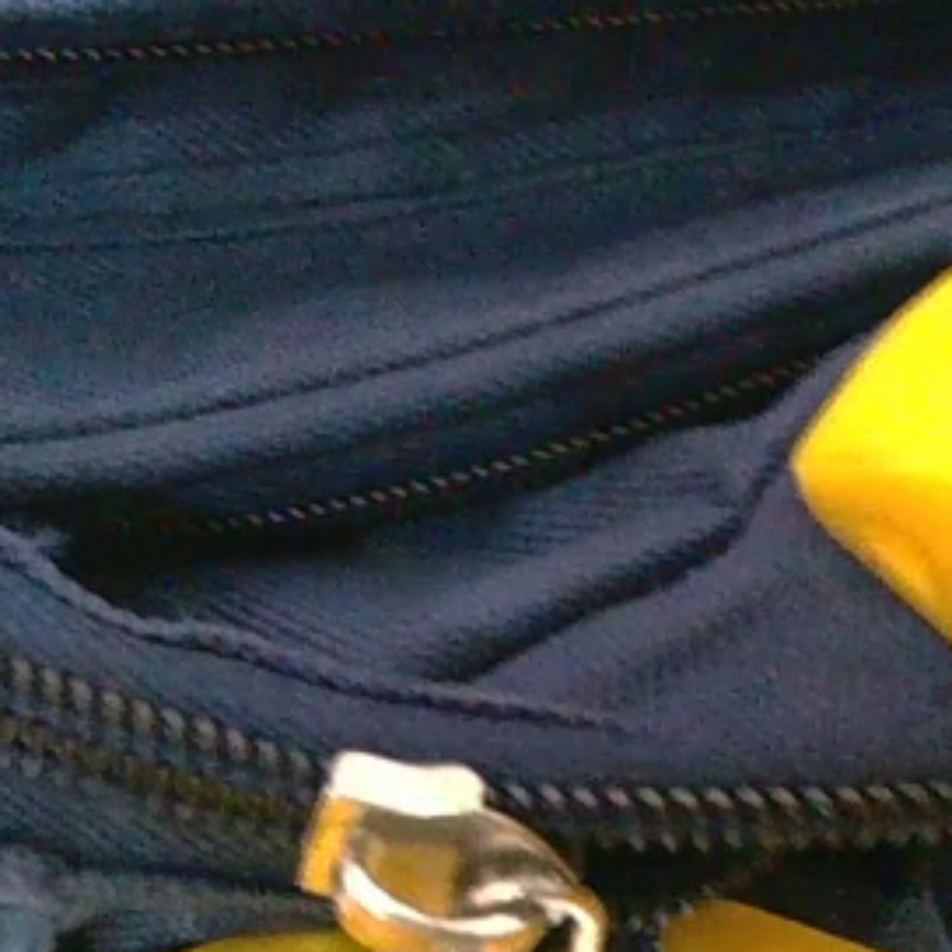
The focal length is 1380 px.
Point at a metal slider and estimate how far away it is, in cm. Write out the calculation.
Pixel: (446, 883)
Opposite edges: (313, 825), (608, 923)
Span in the image = sqrt((608 - 313)^2 + (923 - 825)^2) = 311 px
Physical span ≈ 1.7 cm
Distance = focal length * physical span / span in the image = 1380 * 1.7 / 311 = 7.5 cm
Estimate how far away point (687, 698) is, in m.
0.078
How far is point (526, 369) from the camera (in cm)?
9.9
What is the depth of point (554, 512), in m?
0.098
